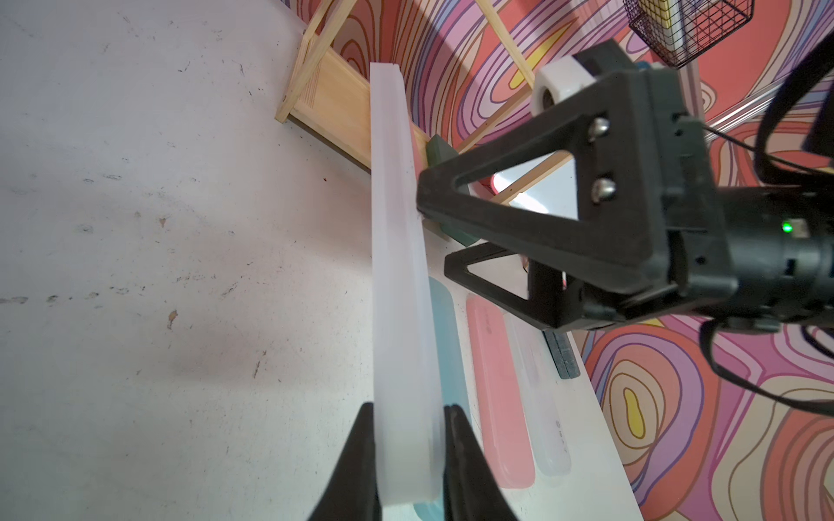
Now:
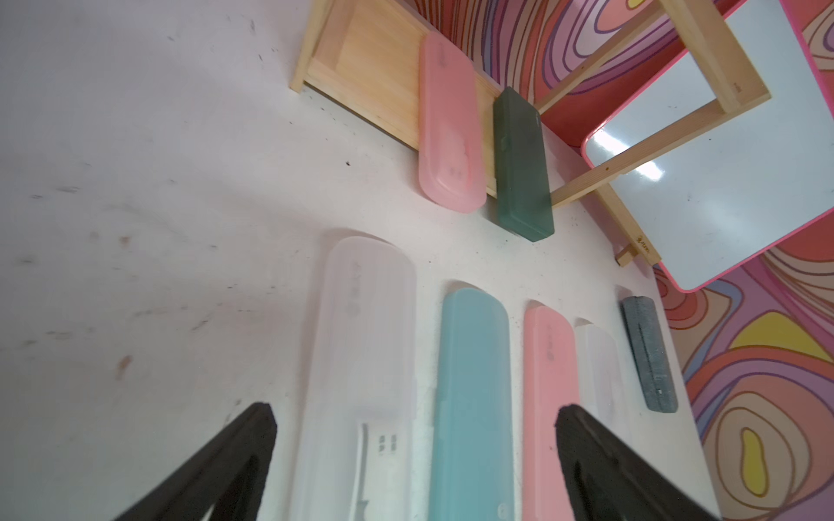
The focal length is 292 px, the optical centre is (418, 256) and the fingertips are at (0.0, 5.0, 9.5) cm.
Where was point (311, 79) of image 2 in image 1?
[295, 113]
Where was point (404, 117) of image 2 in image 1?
[364, 148]
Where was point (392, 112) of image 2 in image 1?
[355, 143]
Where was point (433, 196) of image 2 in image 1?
[392, 207]
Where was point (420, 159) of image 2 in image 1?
[373, 181]
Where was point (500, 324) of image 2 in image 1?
[451, 305]
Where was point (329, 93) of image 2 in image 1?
[309, 124]
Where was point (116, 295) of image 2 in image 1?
[160, 263]
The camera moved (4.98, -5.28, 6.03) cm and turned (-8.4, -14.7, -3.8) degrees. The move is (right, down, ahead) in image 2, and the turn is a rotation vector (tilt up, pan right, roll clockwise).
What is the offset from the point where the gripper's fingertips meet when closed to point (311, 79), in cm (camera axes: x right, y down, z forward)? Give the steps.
Same point in image 1: (295, 113)
Lens distortion: small
With the camera's turn undone = (295, 113) rotated by (8.4, 14.7, 3.8) degrees = (381, 62)
Parallax in x = 381 − 311 = 70 px
Pixels from centre = 381 − 418 = -37 px
Depth = (focal length × move right − pixels from centre × move ahead) ÷ parallax = (292 × 4.98 − (-37) × 6.03) ÷ 70 = (1454.16 − (-223.11)) ÷ 70 = 1677.27 ÷ 70 = 24.0 cm
Right of the camera ≈ -8.8 cm
Down from the camera ≈ -13.7 cm
Offset = (right, down, depth) − fingertips = (-8.8, -13.7, 24.0) − (0.0, 5.0, 9.5) = (-8.8, -18.7, 14.5) cm
Would closing now pinch that exact spot? no
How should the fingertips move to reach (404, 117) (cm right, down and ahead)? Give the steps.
Same point in image 1: (364, 148)
Lens distortion: small
With the camera's turn undone = (364, 148) rotated by (8.4, 14.7, 3.8) degrees = (448, 97)
Parallax in x = 448 − 404 = 44 px
Pixels from centre = 448 − 418 = 30 px
Depth = (focal length × move right − pixels from centre × move ahead) ÷ parallax = (292 × 4.98 − 30 × 6.03) ÷ 44 = (1454.16 − 180.9) ÷ 44 = 1273.26 ÷ 44 = 28.9 cm
Right of the camera ≈ -1.4 cm
Down from the camera ≈ -12.9 cm
Offset = (right, down, depth) − fingertips = (-1.4, -12.9, 28.9) − (0.0, 5.0, 9.5) = (-1.4, -17.9, 19.4) cm
Would closing now pinch that exact spot? no
